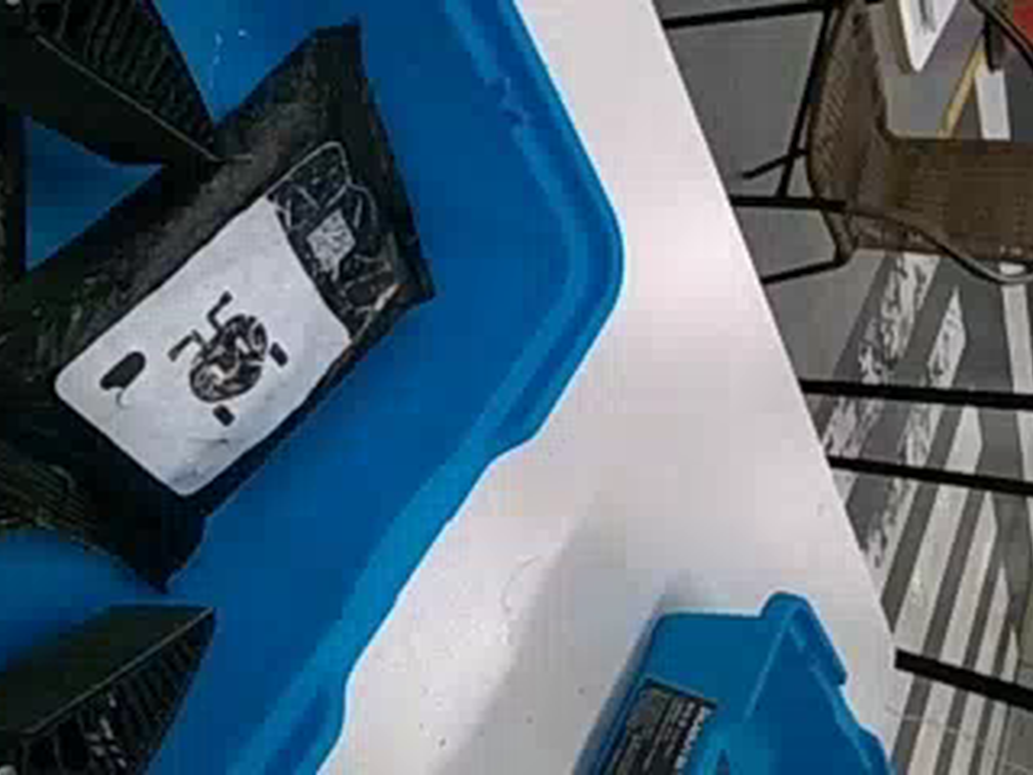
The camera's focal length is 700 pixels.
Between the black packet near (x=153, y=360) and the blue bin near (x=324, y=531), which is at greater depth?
The blue bin
